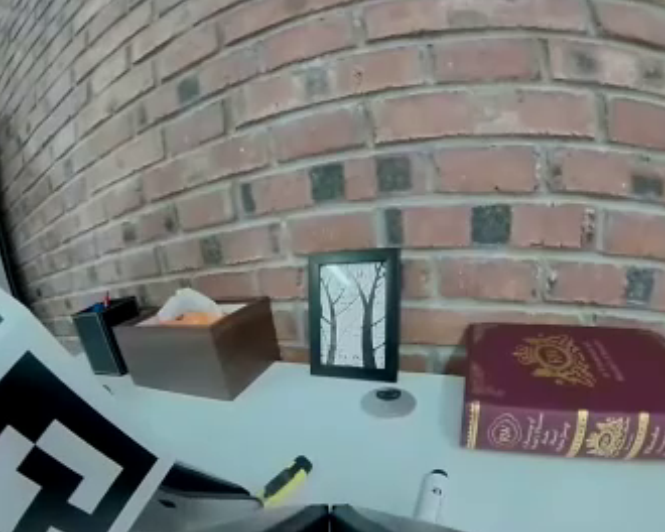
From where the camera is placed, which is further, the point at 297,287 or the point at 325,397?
the point at 297,287

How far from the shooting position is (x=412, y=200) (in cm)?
34.0

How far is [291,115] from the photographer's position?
1.208 ft

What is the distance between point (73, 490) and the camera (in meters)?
0.05

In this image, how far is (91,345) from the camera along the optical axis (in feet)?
1.42

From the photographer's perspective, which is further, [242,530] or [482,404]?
[482,404]

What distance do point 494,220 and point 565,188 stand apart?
8.3 cm

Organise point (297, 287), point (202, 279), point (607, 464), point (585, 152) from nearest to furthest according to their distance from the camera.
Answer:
point (607, 464) → point (585, 152) → point (297, 287) → point (202, 279)

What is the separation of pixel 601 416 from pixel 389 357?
0.22 meters

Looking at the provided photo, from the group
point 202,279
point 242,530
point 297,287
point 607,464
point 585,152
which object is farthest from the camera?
point 202,279

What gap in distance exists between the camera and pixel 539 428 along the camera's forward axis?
6.60 inches

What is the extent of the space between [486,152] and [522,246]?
0.11 metres

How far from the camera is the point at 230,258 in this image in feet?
1.44

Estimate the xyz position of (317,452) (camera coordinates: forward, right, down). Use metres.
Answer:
(0.228, -0.014, 0.159)

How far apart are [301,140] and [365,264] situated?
168 millimetres

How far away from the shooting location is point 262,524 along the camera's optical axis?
0.07 metres

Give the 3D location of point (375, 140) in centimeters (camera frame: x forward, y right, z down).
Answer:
(34.2, 4.7, -14.1)

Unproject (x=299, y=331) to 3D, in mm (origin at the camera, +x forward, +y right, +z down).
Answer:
(419, -47, 90)

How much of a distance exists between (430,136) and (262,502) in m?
0.37

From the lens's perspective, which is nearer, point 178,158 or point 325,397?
point 325,397

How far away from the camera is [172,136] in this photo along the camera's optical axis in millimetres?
431

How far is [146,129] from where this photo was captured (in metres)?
0.45

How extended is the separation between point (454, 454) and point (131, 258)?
1.925 ft
